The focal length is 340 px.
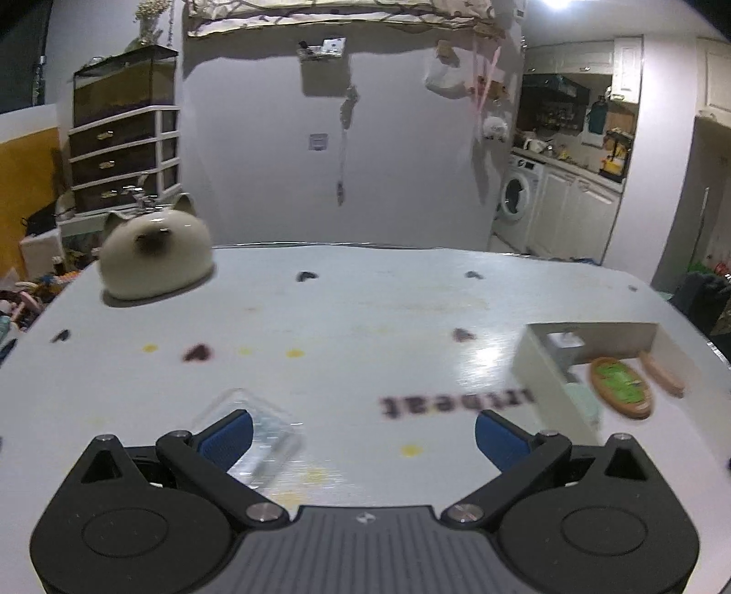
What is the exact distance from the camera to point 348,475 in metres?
0.229

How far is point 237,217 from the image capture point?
1.063 m

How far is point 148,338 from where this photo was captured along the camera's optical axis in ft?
1.070

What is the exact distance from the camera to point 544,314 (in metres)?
0.438

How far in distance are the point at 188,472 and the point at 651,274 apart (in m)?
2.039

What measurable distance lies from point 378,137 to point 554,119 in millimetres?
2654

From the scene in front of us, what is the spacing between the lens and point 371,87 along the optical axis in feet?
2.818

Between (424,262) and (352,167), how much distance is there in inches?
26.03

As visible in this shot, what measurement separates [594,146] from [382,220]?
2338 millimetres

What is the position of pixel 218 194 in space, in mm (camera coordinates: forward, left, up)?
(1007, 494, 469)

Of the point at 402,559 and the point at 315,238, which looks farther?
the point at 315,238

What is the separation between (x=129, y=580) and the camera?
0.034 m

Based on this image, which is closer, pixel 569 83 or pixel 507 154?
pixel 507 154

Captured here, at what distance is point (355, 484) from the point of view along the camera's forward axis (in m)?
0.223

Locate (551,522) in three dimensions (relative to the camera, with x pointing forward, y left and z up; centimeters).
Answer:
(5.2, -3.6, -3.7)

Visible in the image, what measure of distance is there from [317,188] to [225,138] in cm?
36.0

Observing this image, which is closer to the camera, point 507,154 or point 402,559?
point 402,559

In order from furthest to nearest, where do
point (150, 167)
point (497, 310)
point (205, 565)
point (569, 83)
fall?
point (569, 83) > point (150, 167) > point (497, 310) > point (205, 565)

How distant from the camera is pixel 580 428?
22.4 centimetres

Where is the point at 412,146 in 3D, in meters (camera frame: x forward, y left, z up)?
(0.990, -0.157, 0.612)

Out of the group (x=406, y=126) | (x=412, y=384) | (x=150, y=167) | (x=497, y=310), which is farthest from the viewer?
(x=406, y=126)

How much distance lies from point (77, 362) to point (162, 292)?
15.3 centimetres

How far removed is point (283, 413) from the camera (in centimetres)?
26.9
